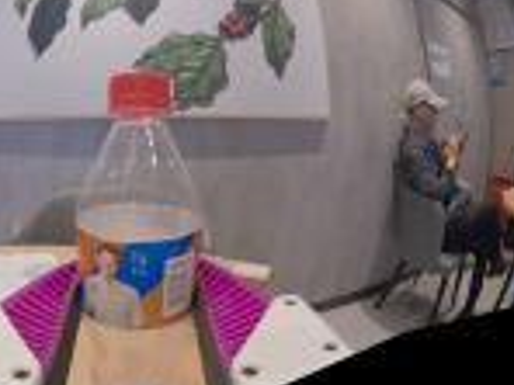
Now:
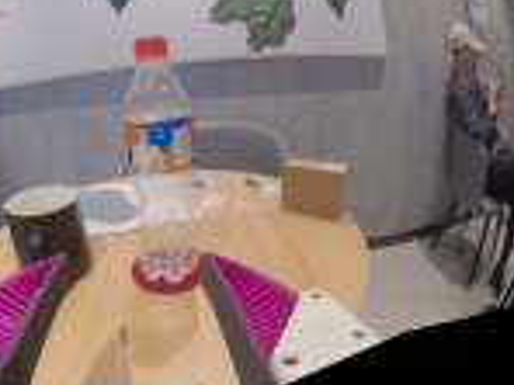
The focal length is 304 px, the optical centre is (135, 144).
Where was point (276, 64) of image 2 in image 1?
[201, 125]
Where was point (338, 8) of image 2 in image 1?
[278, 67]
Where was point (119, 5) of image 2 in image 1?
[40, 48]
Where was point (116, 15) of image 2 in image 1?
[35, 59]
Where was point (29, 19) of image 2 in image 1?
out of view
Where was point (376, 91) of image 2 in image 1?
[313, 156]
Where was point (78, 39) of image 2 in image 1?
out of view
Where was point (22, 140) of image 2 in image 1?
out of view
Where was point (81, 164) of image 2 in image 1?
out of view
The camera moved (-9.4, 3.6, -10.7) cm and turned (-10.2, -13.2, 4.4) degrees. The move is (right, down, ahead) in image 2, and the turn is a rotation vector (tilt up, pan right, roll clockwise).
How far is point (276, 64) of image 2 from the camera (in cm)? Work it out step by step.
Match in image 1: (201, 125)
Lens distortion: too large to triangulate
Depth ≈ 122.5 cm
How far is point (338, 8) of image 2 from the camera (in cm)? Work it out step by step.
Match in image 1: (278, 67)
Lens distortion: too large to triangulate
Depth ≈ 103.9 cm
